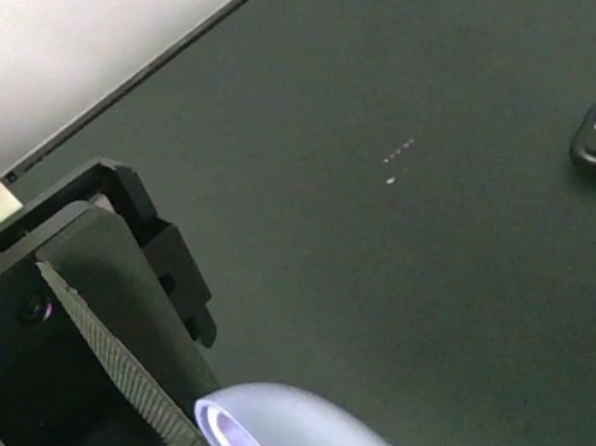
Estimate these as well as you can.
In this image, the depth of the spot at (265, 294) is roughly 56 centimeters.
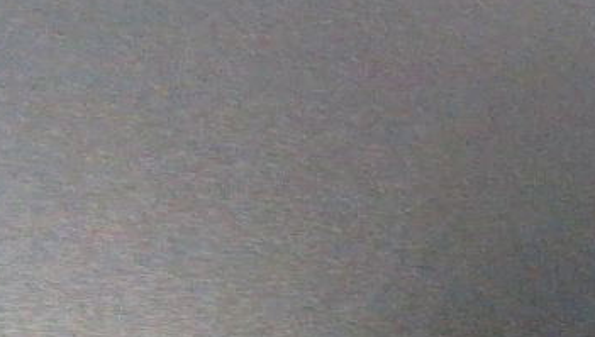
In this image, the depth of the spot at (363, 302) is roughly 12 centimeters.
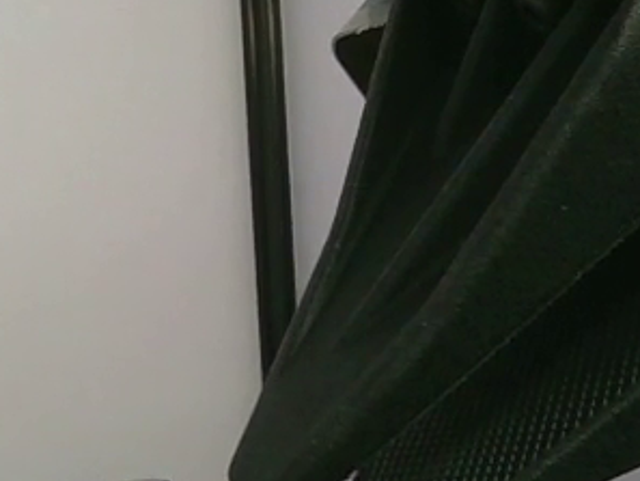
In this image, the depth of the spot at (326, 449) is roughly 10 centimeters.
